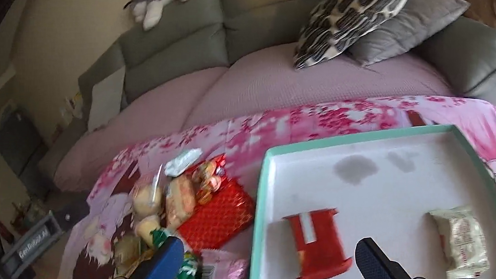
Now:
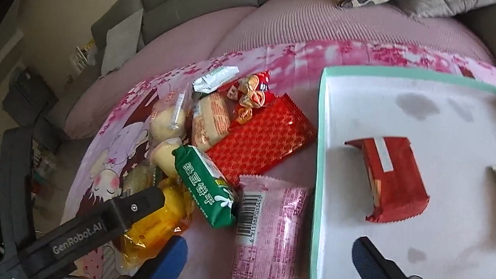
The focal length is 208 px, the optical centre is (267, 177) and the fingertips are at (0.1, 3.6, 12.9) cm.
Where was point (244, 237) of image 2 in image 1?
out of view
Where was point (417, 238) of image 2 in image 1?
out of view
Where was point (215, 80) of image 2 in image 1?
[182, 164]
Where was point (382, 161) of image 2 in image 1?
[306, 235]
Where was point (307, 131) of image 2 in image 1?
[252, 210]
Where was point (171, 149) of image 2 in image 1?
[150, 229]
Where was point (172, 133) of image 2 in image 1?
[151, 210]
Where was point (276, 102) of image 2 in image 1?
[228, 187]
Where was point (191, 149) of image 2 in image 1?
[164, 231]
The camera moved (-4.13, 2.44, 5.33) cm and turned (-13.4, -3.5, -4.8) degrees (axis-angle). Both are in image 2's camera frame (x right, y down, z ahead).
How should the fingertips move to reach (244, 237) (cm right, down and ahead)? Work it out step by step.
In image 1: out of view, so can't triangulate
Estimated depth ≈ 13.9 cm
Right of the camera = (x - centre x) × depth / focal length = (244 - 267) × 13.9 / 208 = -1.5 cm
Down from the camera = (y - centre y) × depth / focal length = (237 - 177) × 13.9 / 208 = 4.0 cm
From the fingertips = (right, down, depth) - fingertips = (-1.5, 4.0, 13.9) - (0.1, 3.6, 12.9) = (-1.6, 0.4, 1.0) cm
Between the fingers? maybe
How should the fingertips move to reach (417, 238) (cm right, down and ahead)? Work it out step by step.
In image 1: out of view, so can't triangulate
Estimated depth ≈ 12.5 cm
Right of the camera ≈ 11.6 cm
Down from the camera ≈ 4.7 cm
From the fingertips = (right, down, depth) - fingertips = (11.6, 4.7, 12.5) - (0.1, 3.6, 12.9) = (11.5, 1.1, -0.4) cm
Between the fingers? no
